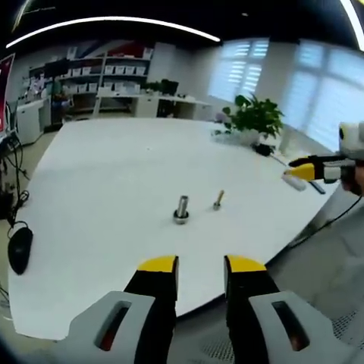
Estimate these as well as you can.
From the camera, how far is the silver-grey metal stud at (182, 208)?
34.3 cm.

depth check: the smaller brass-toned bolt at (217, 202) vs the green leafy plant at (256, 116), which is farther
The green leafy plant.

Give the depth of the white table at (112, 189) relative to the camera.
41.6 cm.

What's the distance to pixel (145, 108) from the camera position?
280.5 cm.

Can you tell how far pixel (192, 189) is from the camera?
47.9 cm.

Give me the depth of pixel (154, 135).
83.1 cm.

